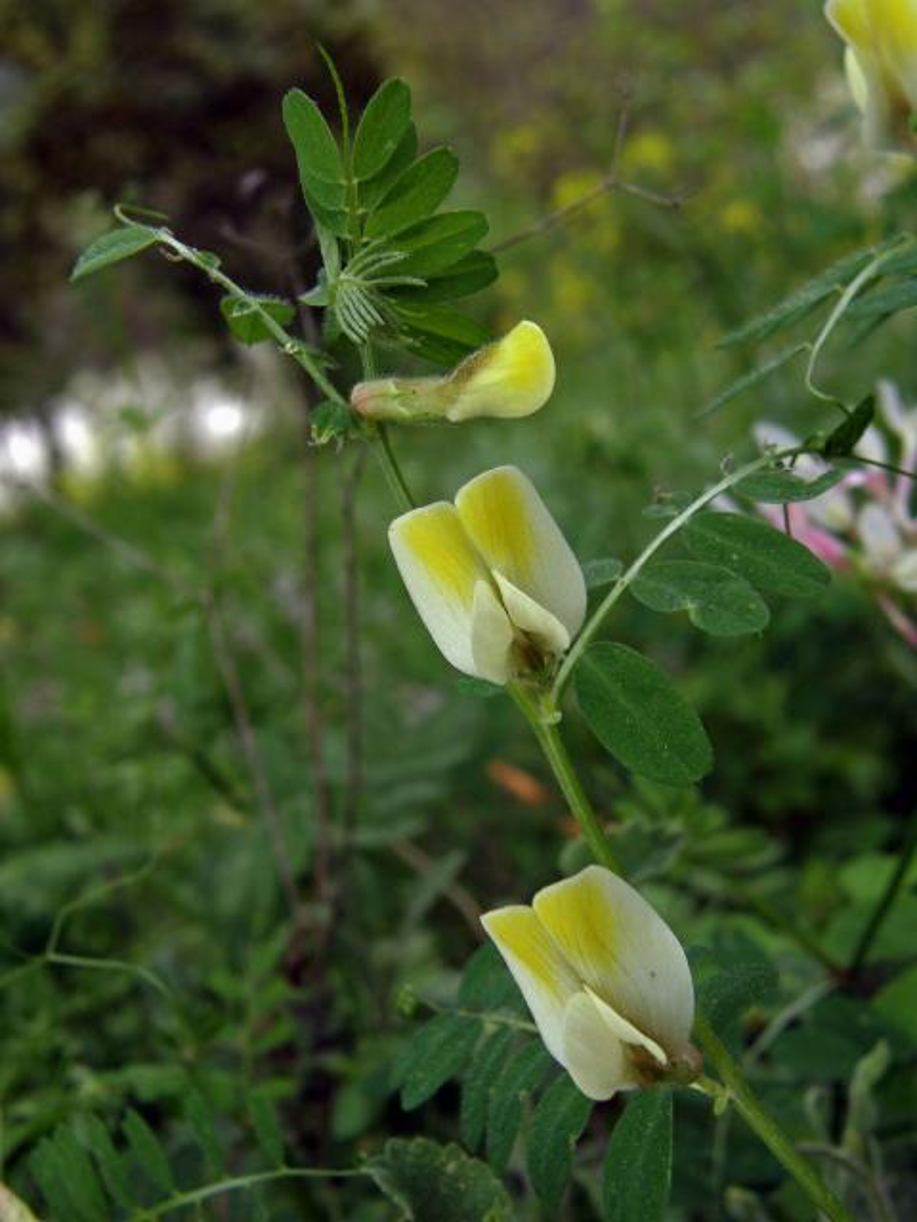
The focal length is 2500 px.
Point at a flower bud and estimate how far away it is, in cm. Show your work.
Position in the image: (469, 384)
Opposite edges: (358, 411), (553, 363)
Span in pixels = sqrt((553 - 358)^2 + (411 - 363)^2) = 201 px
Actual span ≈ 2.3 cm
Depth = focal length * actual span / span in pixels = 2500 * 2.3 / 201 = 28.6 cm
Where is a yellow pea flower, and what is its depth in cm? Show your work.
Position in the image: (602, 982)
Opposite edges: (543, 888), (663, 1079)
Span in pixels = sqrt((663 - 543)^2 + (1079 - 888)^2) = 226 px
Actual span ≈ 2.6 cm
Depth = focal length * actual span / span in pixels = 2500 * 2.6 / 226 = 28.8 cm
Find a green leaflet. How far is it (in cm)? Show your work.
Position in the image: (640, 715)
Opposite edges: (585, 652), (698, 779)
Span in pixels = sqrt((698 - 585)^2 + (779 - 652)^2) = 170 px
Actual span ≈ 2.1 cm
Depth = focal length * actual span / span in pixels = 2500 * 2.1 / 170 = 30.9 cm
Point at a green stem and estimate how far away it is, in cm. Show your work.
Position in the image: (648, 556)
Opposite edges: (551, 694), (795, 447)
Span in pixels = sqrt((795 - 551)^2 + (694 - 447)^2) = 347 px
Actual span ≈ 4.1 cm
Depth = focal length * actual span / span in pixels = 2500 * 4.1 / 347 = 29.5 cm
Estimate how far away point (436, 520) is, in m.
0.291
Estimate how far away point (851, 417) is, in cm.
29.7
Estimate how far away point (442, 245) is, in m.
0.318
